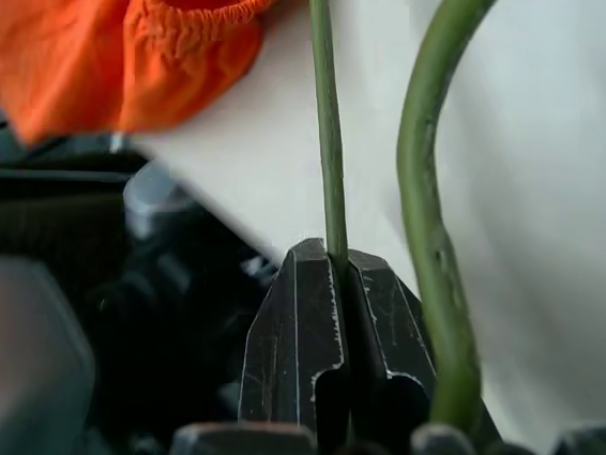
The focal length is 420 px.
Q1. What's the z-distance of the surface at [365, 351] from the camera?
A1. 6.4 centimetres

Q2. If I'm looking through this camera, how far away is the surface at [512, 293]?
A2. 12.3 centimetres

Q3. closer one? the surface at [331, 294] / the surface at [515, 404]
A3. the surface at [331, 294]

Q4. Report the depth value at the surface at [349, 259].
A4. 7.8 centimetres

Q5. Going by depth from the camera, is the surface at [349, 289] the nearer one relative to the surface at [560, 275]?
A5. yes

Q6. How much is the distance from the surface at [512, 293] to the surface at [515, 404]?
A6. 3.4 centimetres

